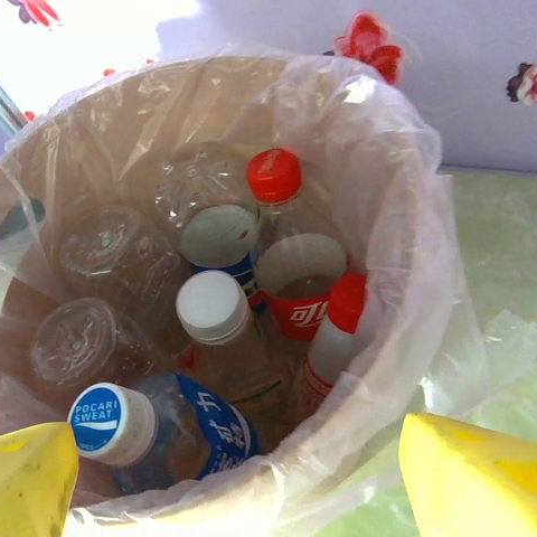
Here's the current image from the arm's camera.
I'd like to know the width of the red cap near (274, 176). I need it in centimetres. 2.9 centimetres
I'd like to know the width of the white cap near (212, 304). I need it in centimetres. 3.9 centimetres
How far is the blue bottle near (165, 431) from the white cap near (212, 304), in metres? It comes to 0.077 metres.
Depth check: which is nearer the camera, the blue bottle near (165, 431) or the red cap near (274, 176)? The blue bottle is closer to the camera.
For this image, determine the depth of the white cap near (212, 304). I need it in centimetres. Somewhere near 24.6 centimetres.
